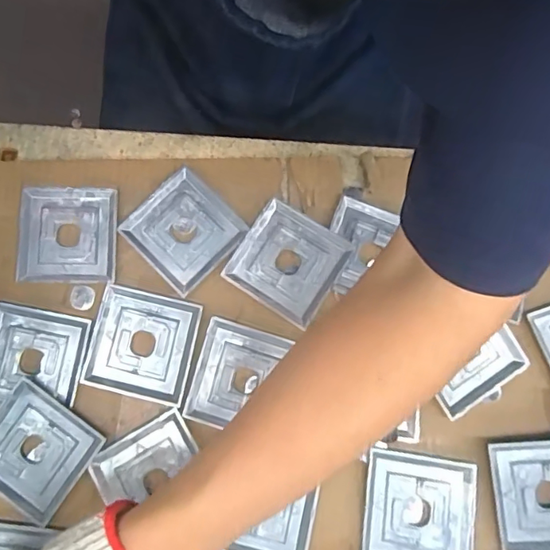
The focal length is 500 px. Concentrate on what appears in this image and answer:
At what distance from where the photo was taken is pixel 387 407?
271mm

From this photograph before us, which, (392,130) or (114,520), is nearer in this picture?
(114,520)

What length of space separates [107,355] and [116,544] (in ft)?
0.560

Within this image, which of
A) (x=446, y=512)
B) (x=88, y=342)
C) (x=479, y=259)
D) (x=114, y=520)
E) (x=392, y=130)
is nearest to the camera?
(x=479, y=259)

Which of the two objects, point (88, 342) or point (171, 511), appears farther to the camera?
point (88, 342)

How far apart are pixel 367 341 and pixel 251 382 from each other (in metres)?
0.208

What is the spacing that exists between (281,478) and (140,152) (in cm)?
31.9

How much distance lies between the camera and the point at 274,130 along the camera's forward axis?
0.528m

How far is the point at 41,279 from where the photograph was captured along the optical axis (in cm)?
42.9

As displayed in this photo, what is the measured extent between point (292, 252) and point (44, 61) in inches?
43.67

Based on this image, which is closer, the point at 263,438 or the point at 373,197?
the point at 263,438

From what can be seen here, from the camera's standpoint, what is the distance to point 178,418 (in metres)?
0.435

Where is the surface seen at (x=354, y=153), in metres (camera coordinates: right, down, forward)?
(0.073, -0.122, 0.505)

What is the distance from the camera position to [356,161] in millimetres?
504

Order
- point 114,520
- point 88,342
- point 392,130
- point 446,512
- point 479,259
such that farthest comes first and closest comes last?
point 392,130 → point 446,512 → point 88,342 → point 114,520 → point 479,259

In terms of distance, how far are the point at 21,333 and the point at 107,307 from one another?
79 mm

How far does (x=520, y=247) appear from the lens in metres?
0.257

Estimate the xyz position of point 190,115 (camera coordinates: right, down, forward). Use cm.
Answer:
(-9.3, -17.3, 51.7)

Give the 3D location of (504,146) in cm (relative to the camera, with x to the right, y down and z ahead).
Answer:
(10.6, -6.4, 25.9)

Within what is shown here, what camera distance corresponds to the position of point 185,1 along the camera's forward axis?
0.484 m

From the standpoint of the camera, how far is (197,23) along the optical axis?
492 millimetres

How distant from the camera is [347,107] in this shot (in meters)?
0.522

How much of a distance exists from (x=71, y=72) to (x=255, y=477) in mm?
1295
